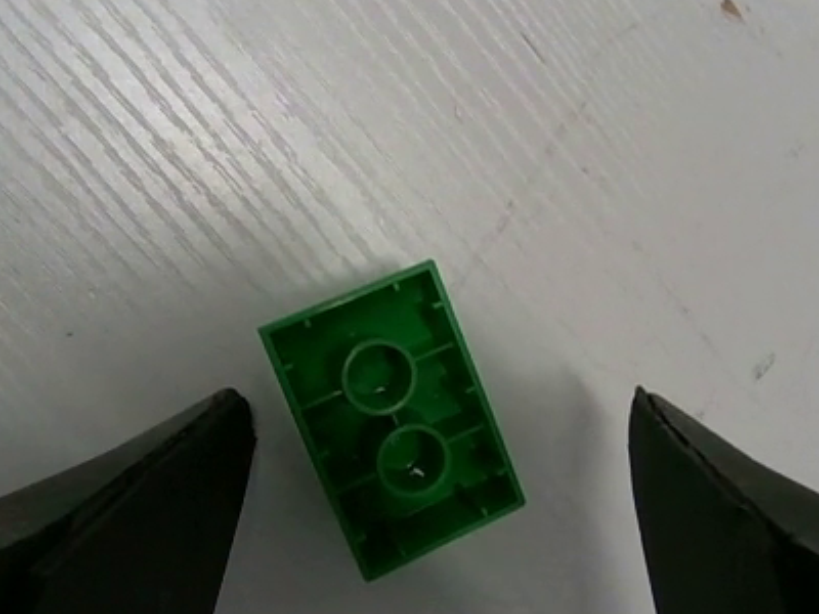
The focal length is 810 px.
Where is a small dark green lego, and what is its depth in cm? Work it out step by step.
Pixel: (373, 365)
Edge pixels: (346, 296), (444, 543)
Size in the image = sqrt((444 - 346)^2 + (543 - 296)^2) = 266 px
True size: about 4.6 cm
Depth = focal length * true size / size in the image = 810 * 4.6 / 266 = 14.0 cm
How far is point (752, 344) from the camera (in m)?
0.18
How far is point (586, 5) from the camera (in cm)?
16.4
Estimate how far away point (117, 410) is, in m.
0.14
